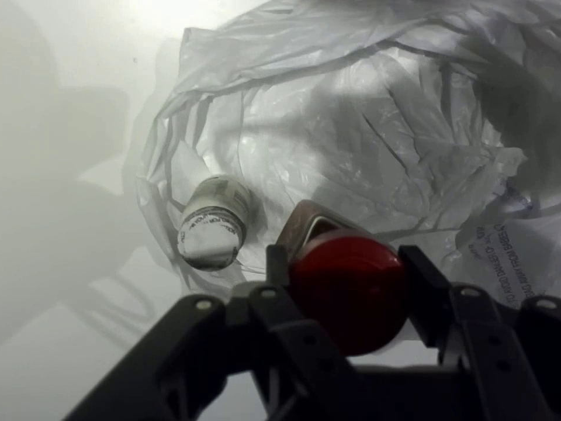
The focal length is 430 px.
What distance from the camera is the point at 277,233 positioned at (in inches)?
13.76

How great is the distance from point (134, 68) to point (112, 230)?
0.436 feet

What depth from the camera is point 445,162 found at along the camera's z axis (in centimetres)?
33.1

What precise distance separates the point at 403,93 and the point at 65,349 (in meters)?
0.377

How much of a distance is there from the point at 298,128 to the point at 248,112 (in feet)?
0.129

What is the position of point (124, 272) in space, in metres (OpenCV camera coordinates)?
(-0.137, 0.055, 0.372)

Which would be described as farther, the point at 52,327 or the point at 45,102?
the point at 52,327

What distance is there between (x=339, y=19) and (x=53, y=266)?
30.5 centimetres

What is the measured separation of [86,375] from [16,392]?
0.077m

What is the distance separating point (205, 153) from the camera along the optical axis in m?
0.327

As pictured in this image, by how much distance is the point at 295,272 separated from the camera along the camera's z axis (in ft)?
0.491

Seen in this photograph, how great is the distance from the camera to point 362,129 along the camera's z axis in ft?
1.068

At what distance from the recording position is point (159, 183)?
0.316m

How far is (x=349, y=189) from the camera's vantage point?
34.3cm

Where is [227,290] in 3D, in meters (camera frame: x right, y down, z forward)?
(-0.039, 0.058, 0.312)

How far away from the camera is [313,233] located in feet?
0.629

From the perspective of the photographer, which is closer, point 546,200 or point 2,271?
point 546,200

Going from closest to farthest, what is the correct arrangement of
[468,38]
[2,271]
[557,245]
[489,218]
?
[468,38], [557,245], [489,218], [2,271]

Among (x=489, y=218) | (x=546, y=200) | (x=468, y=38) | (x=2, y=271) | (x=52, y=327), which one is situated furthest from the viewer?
(x=52, y=327)

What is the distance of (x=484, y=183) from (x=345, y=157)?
108 millimetres

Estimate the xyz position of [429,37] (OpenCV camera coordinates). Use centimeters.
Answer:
(9.3, -10.8, 27.1)

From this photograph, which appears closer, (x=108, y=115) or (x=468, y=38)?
(x=468, y=38)

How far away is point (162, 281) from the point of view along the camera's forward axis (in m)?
0.376
